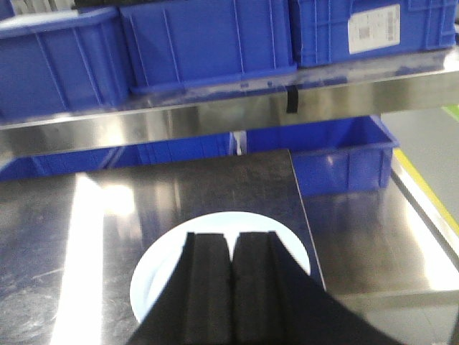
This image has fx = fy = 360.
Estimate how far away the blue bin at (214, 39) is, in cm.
68.0
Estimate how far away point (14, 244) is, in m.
0.50
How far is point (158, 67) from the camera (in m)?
0.70
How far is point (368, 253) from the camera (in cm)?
95.4
